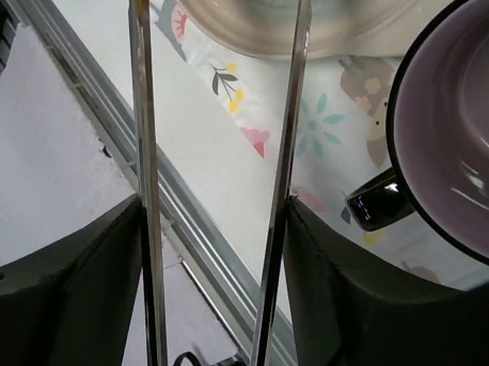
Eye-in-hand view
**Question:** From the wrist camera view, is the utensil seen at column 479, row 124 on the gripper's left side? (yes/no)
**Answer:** No

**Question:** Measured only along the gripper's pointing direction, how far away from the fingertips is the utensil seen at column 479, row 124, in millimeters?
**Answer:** About 48 mm

